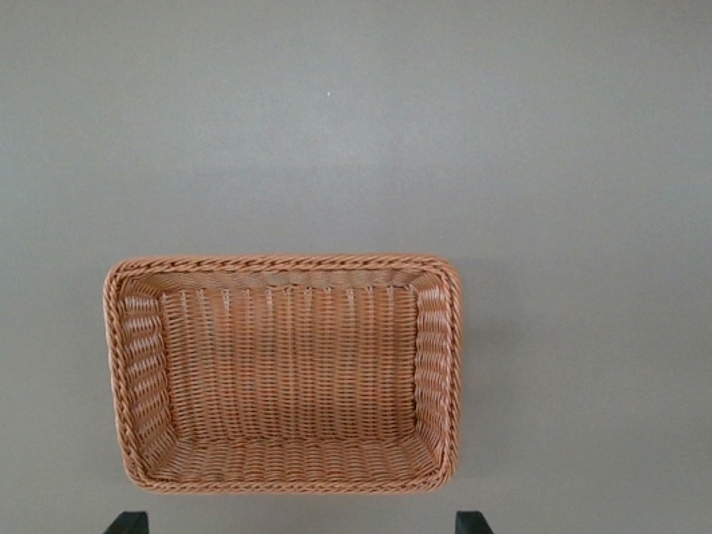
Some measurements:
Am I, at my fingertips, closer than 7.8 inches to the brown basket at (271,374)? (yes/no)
no

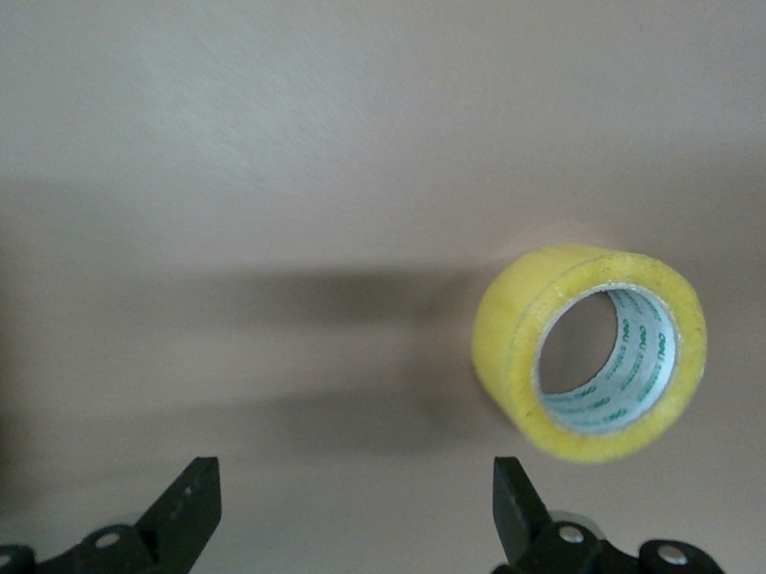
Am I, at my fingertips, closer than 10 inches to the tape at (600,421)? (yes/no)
yes

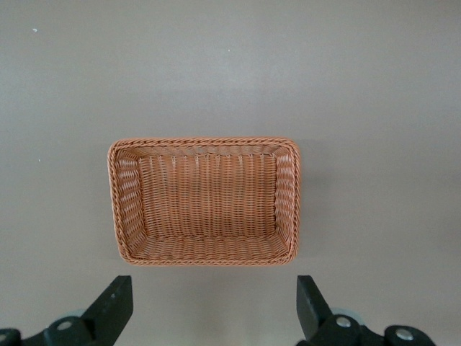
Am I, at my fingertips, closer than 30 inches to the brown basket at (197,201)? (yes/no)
yes

